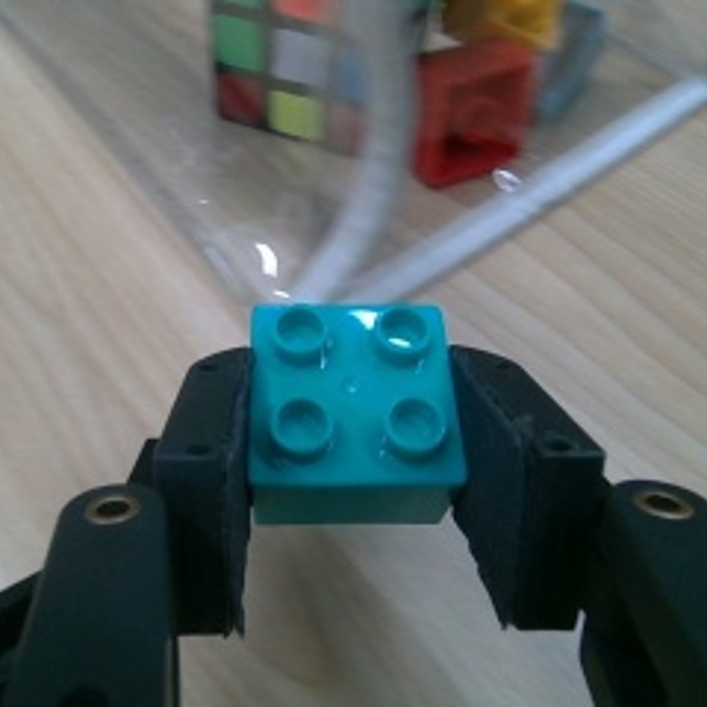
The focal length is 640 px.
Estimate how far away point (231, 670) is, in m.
0.118
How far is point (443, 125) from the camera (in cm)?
17.6
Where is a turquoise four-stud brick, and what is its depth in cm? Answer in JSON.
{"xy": [354, 437], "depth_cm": 9.1}
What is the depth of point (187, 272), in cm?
17.1
